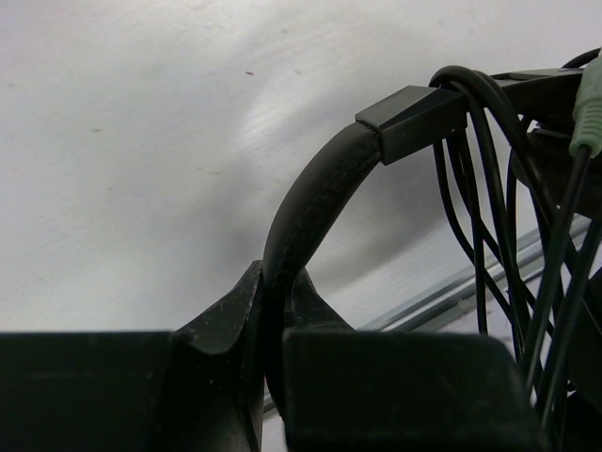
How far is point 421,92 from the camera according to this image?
101 millimetres

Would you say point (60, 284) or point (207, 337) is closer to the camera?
point (207, 337)

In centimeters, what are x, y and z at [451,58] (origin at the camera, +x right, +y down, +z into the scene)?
(8.2, -8.9, 19.2)

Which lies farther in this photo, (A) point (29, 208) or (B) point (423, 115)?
(A) point (29, 208)

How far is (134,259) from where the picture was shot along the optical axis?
0.659 ft

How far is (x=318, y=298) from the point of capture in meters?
0.104

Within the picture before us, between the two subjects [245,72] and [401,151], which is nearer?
[401,151]

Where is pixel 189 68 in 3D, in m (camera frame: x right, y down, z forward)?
(-0.047, -0.072, 0.164)

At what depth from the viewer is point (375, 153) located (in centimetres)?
9.9

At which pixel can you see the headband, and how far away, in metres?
(306, 202), 0.104 metres

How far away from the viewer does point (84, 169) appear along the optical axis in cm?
17.3

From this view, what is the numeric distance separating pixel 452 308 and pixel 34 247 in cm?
28.6

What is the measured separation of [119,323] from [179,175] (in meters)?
0.100

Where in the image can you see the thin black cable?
(477, 225)

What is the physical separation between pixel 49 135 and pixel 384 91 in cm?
16.1

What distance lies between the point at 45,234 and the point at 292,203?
0.144m

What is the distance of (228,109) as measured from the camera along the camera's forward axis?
0.579 feet

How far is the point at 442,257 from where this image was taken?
0.260m

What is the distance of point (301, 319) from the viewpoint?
3.44 inches
